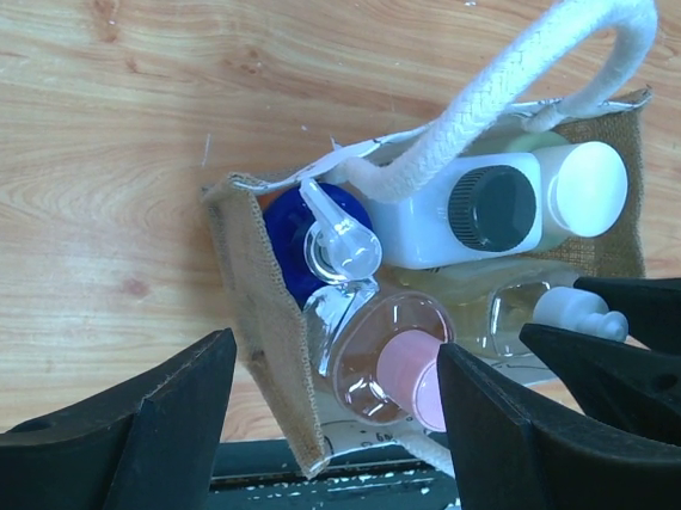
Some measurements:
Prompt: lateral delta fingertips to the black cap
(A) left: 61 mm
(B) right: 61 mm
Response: (B) right: 61 mm

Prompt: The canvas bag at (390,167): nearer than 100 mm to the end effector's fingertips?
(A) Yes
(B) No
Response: (A) Yes

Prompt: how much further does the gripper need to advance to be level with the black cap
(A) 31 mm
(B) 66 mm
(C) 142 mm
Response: (B) 66 mm

